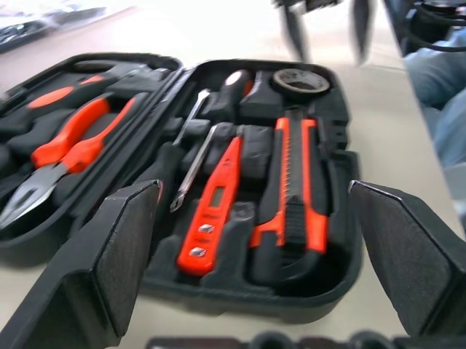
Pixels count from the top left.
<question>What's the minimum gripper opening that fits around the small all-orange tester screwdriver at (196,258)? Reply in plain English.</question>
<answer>About 1.8 cm, judging by the image.</answer>
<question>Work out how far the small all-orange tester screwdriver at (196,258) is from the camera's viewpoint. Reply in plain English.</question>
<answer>It's roughly 13.5 cm from the lens.</answer>
